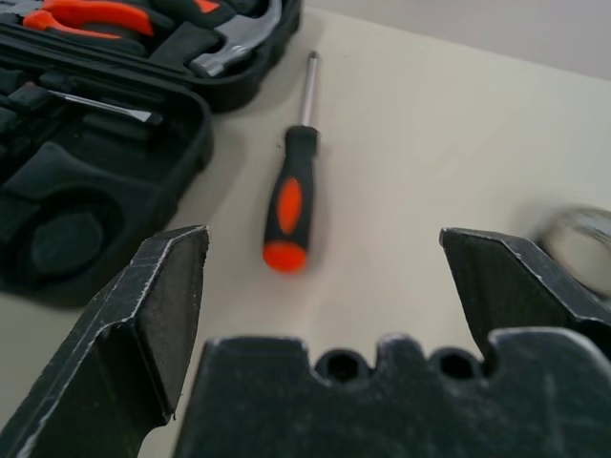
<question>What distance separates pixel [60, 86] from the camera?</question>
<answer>234 millimetres</answer>
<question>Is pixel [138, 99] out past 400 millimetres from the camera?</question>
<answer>No</answer>
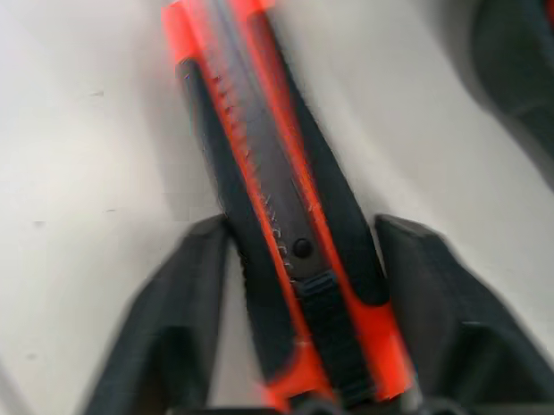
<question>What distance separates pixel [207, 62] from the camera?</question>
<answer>99 millimetres</answer>
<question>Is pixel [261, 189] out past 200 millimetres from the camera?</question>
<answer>No</answer>
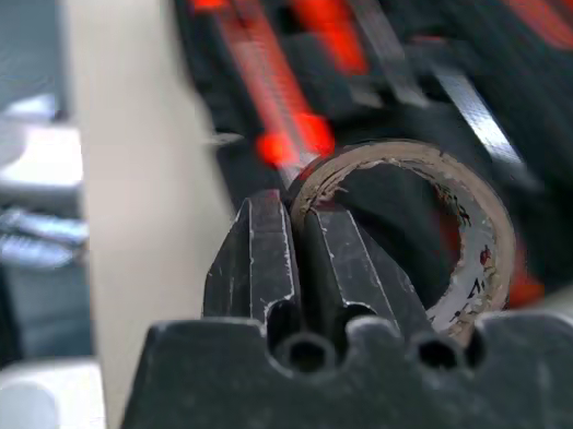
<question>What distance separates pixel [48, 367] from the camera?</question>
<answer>316 millimetres</answer>
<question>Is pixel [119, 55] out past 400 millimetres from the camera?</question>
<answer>No</answer>
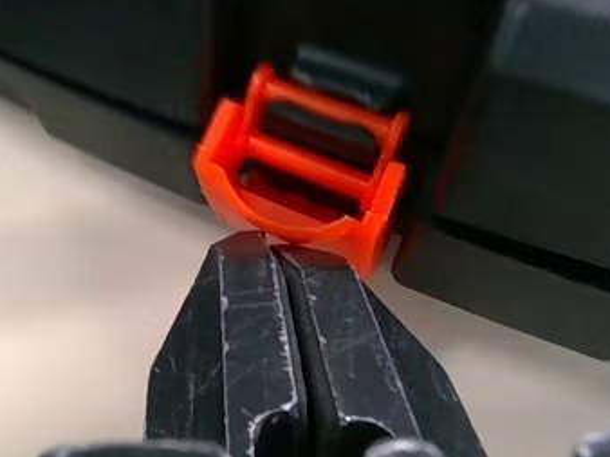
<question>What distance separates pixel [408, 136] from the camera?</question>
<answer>105 millimetres</answer>
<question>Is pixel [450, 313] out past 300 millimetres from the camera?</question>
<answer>No</answer>
